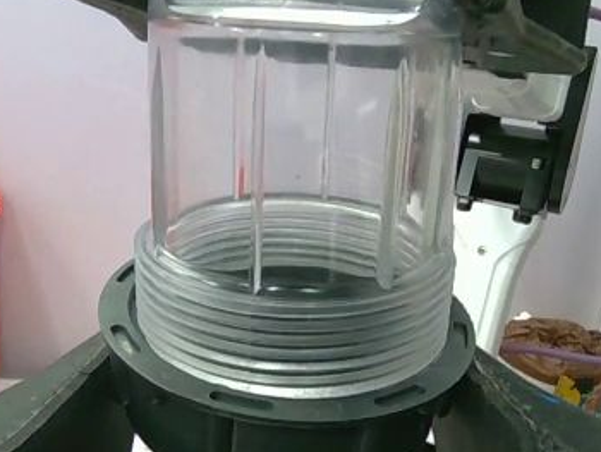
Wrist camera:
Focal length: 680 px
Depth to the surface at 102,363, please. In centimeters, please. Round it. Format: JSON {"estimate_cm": 12}
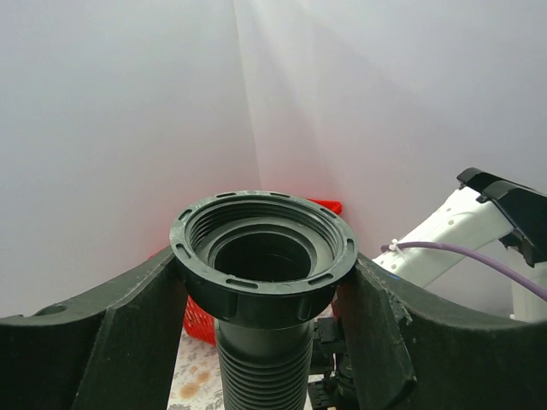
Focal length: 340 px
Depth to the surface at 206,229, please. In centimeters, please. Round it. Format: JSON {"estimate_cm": 14}
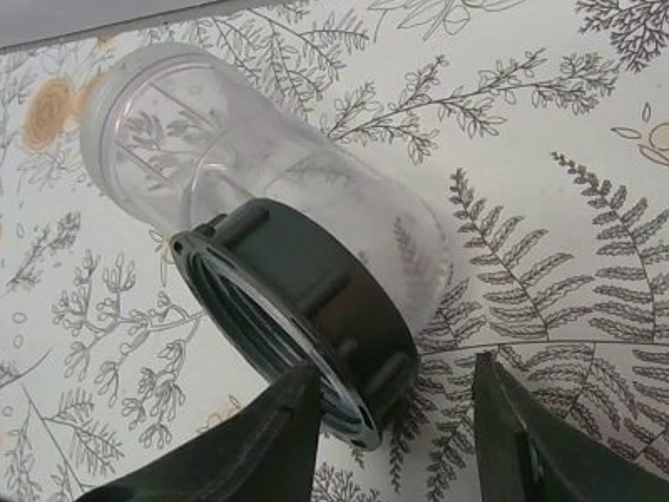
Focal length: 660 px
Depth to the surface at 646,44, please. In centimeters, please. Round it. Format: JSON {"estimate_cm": 16}
